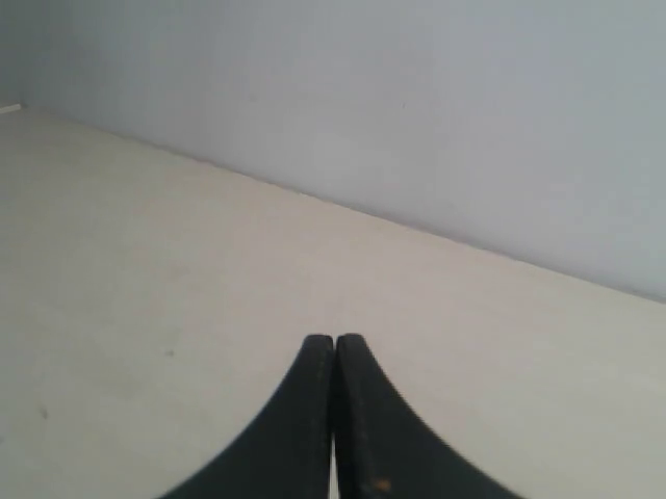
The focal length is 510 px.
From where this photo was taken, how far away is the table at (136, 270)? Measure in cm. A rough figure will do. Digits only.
58

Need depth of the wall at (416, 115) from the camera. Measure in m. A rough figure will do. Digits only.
0.67

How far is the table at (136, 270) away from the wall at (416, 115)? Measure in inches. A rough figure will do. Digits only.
15

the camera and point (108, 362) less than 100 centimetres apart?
yes

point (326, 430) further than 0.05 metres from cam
yes

